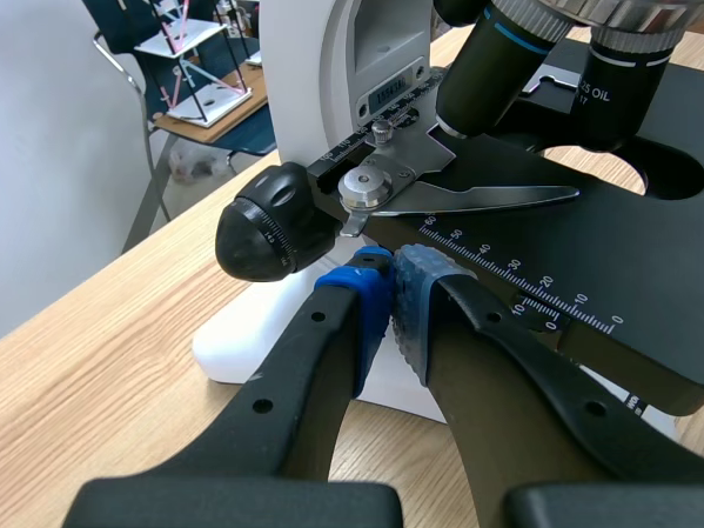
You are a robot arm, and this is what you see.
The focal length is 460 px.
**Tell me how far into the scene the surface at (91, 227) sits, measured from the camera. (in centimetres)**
127.9

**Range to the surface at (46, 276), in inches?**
45.9

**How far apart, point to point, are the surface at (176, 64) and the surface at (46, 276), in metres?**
0.628

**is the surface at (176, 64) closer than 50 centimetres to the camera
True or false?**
False

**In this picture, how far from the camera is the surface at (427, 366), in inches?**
4.5

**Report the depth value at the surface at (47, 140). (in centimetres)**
116.6

